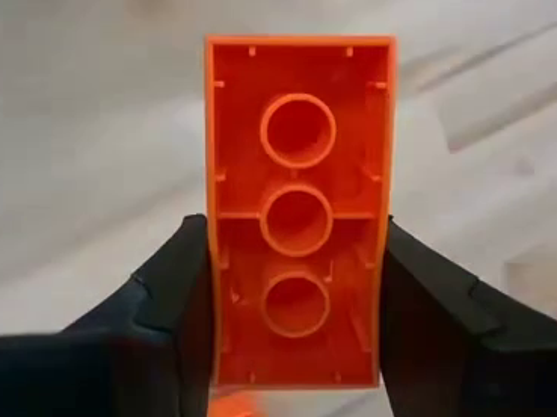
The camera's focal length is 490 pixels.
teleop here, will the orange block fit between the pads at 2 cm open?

No

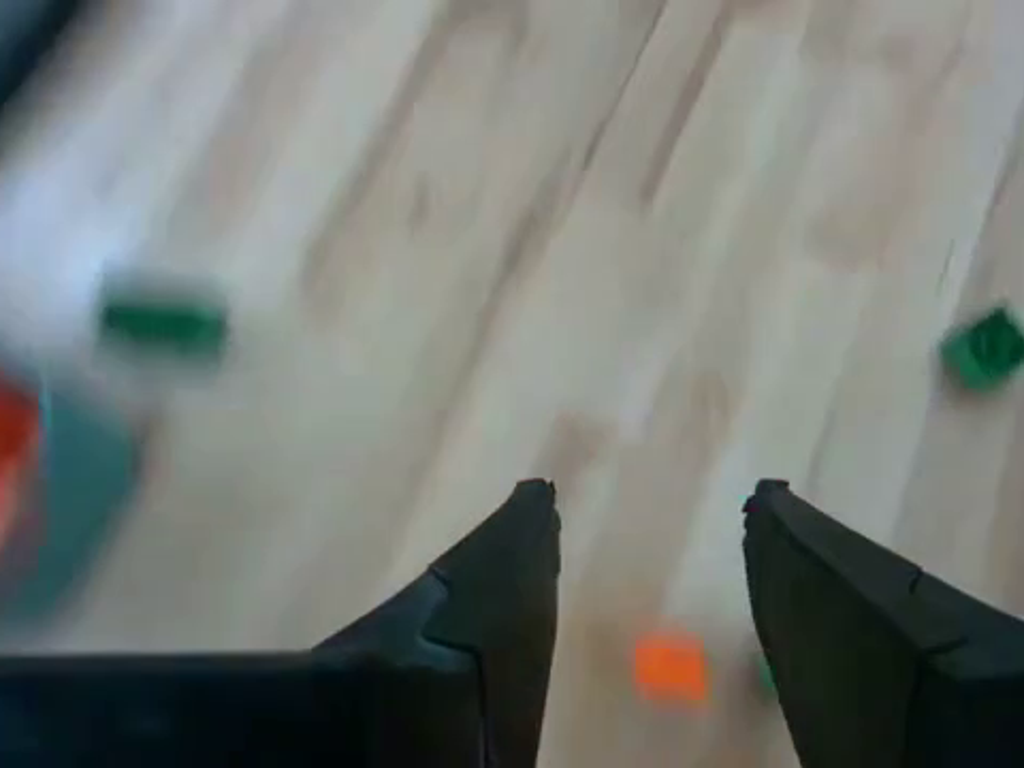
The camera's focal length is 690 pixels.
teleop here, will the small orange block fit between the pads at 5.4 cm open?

Yes

